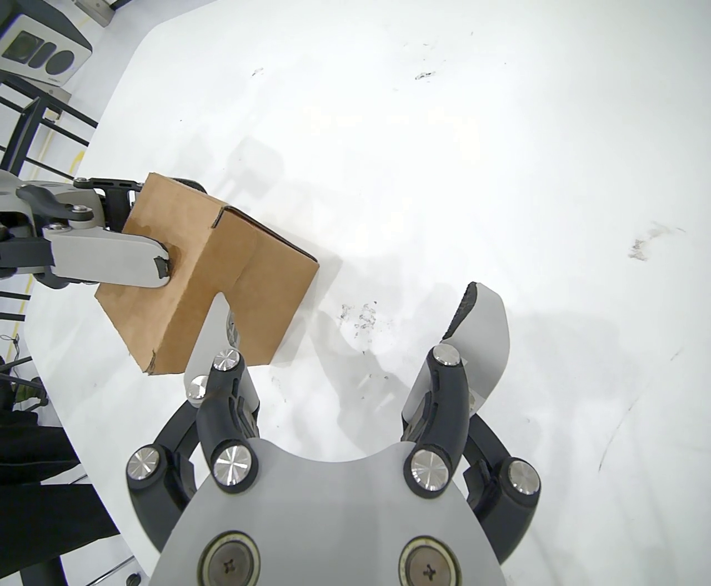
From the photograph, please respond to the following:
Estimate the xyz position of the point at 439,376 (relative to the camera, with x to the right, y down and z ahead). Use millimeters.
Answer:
(29, 25, 76)

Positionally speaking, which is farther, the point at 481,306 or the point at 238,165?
the point at 238,165

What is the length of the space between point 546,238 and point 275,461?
0.484ft

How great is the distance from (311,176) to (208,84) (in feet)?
0.696

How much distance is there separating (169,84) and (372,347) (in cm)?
42.5

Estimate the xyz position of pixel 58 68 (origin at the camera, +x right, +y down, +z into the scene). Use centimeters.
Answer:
(-15.7, -12.7, 13.7)

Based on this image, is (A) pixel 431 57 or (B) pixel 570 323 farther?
(A) pixel 431 57

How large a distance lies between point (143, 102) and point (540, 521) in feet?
1.856

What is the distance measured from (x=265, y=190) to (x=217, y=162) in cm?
7.8

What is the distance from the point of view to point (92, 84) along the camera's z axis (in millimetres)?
2253

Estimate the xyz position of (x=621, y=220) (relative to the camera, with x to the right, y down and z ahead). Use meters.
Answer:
(0.132, -0.032, 0.111)

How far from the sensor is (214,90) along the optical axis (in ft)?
0.932

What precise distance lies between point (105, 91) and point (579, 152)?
126.83 inches

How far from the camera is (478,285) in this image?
0.327 feet

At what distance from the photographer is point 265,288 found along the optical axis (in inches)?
6.01

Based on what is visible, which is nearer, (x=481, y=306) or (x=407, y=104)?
(x=481, y=306)

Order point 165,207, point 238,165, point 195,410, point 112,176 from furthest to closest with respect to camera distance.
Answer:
point 112,176 → point 238,165 → point 165,207 → point 195,410

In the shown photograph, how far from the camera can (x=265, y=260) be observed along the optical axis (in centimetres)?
14.4

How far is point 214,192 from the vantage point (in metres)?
0.248

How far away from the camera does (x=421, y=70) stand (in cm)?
17.3

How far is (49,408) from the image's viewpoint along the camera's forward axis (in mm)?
1526

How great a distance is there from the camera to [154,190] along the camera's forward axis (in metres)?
0.143

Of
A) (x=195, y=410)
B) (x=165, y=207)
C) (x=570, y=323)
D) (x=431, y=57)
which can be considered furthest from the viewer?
(x=431, y=57)
